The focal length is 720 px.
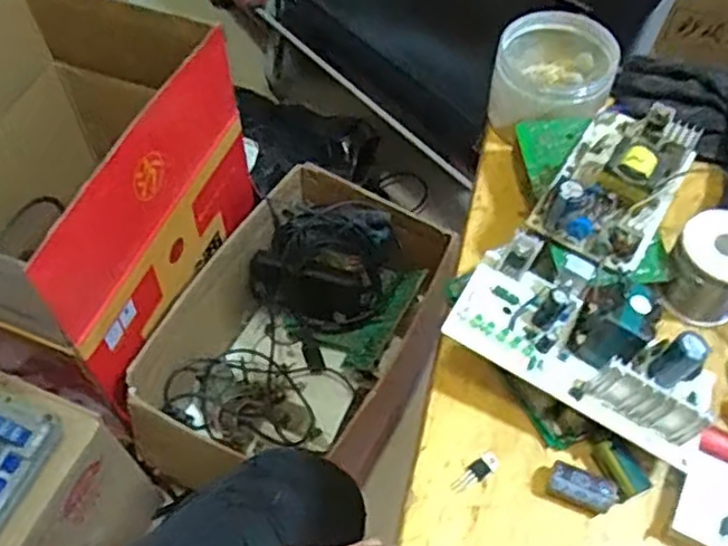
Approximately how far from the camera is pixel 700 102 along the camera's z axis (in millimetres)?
538

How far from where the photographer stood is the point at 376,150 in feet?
3.84

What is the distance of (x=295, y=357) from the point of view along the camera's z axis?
1.00 meters

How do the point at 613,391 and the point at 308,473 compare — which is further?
the point at 308,473

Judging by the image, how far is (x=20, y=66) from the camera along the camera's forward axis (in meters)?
0.90

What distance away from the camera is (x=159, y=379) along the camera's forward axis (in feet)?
2.85

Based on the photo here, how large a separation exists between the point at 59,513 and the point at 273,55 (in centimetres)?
78.4

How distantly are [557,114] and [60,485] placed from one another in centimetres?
53.7

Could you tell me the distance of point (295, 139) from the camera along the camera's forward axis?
120.8cm

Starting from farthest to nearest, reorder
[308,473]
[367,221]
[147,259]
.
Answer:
[367,221], [147,259], [308,473]

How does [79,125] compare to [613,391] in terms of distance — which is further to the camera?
[79,125]

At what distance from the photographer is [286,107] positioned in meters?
1.26

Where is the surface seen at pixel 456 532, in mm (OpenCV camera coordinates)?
(49, 137, 383)

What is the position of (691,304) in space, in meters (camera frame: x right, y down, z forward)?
(0.202, 0.019, 0.447)

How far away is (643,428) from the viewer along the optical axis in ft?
1.25

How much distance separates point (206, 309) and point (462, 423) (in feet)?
1.87

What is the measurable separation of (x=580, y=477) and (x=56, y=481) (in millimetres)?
485

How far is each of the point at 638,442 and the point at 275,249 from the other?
653 millimetres

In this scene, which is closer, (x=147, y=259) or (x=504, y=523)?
(x=504, y=523)

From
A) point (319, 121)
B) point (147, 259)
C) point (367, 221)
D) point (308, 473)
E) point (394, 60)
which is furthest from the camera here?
point (319, 121)

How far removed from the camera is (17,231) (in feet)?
3.34

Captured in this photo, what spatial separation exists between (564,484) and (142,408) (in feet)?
1.79

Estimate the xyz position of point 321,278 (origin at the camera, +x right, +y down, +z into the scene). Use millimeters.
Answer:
(-58, 8, 974)
